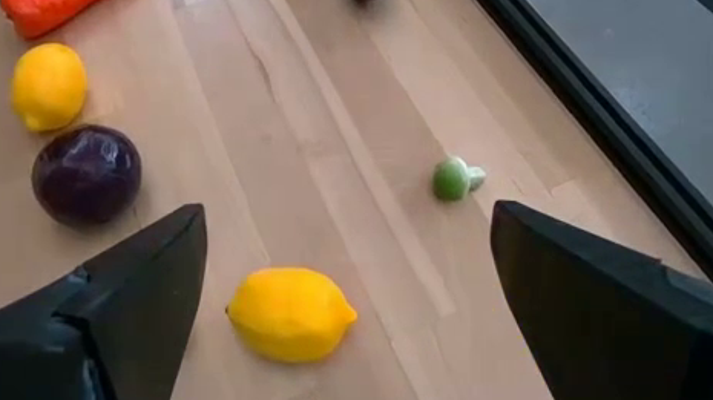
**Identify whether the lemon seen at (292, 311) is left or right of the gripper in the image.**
Left

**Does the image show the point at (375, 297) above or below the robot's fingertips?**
Below

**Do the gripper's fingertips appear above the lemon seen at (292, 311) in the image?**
Yes

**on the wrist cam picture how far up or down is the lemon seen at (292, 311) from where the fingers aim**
Down by 11.9 cm

